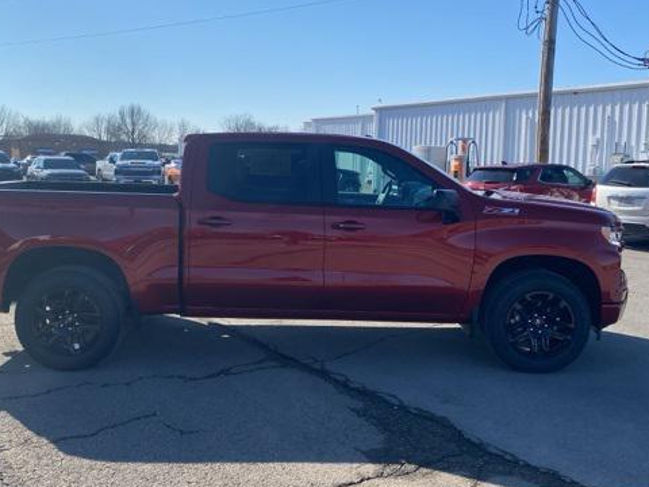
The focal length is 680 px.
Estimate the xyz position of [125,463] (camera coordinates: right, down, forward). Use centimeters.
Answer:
(-114, 125, 386)

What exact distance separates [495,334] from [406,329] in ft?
4.92

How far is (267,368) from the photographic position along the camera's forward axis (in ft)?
18.4

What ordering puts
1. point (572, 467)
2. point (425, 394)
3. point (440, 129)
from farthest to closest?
point (440, 129), point (425, 394), point (572, 467)

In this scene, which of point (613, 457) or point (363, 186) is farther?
point (363, 186)

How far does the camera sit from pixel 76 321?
17.7ft

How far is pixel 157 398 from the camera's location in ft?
16.0

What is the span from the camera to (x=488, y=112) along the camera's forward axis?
29134 mm

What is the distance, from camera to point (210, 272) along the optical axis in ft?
17.8

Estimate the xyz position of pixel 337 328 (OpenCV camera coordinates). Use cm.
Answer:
(13, 86, 697)

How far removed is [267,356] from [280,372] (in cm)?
47

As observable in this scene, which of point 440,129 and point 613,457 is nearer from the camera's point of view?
point 613,457

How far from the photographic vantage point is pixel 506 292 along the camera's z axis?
5617 mm

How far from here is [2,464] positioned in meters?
3.79

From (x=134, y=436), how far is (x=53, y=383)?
1278mm

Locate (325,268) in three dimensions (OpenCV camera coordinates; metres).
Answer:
(0.00, 0.20, 5.46)

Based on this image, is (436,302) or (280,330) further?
(280,330)

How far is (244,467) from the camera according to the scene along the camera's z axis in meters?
3.86

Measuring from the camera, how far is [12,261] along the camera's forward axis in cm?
534

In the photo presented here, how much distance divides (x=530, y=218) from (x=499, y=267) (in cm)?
47

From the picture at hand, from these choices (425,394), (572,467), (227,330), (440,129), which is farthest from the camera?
(440,129)

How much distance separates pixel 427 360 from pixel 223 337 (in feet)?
6.40

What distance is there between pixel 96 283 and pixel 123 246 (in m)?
0.36
